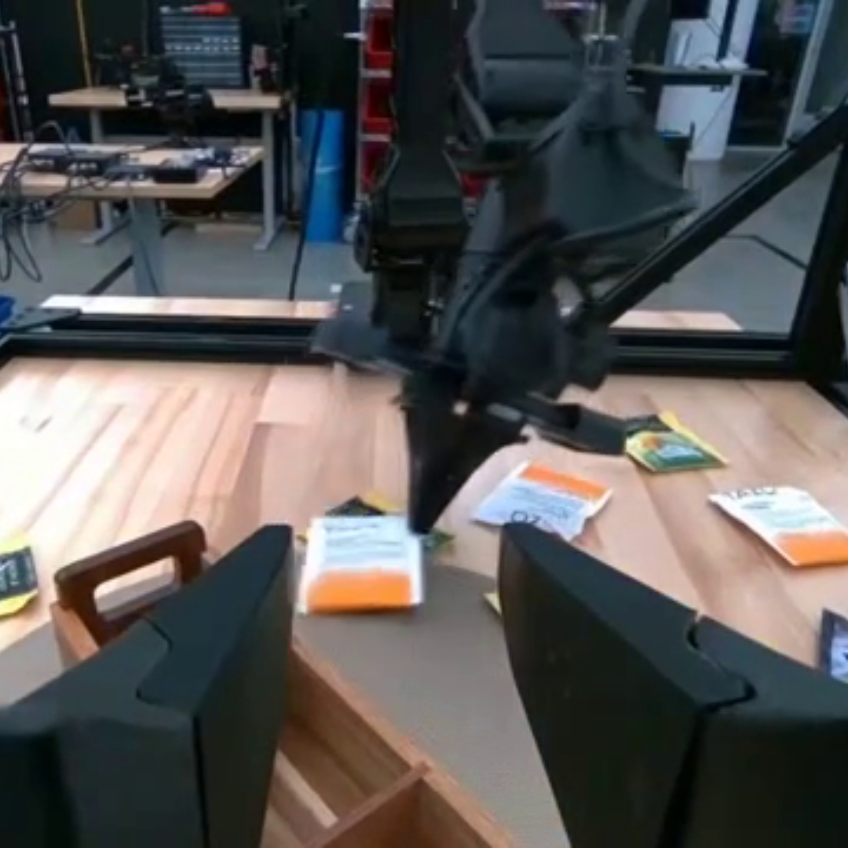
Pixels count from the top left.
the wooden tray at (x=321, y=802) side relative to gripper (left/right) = left
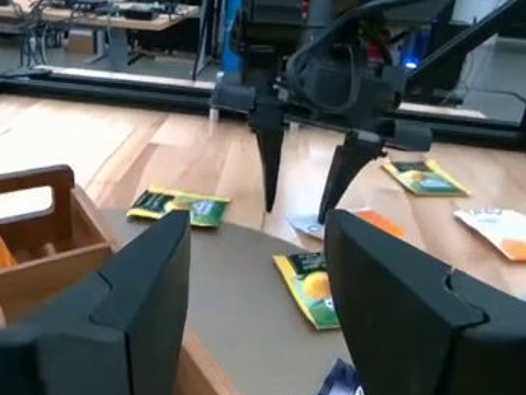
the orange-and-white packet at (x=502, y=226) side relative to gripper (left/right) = right
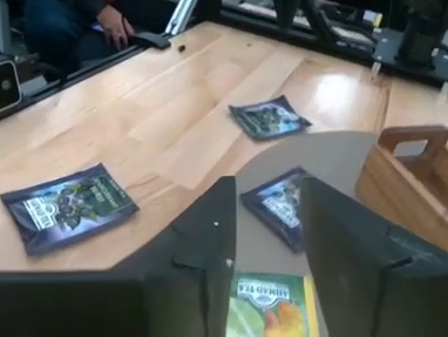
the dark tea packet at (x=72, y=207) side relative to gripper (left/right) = left
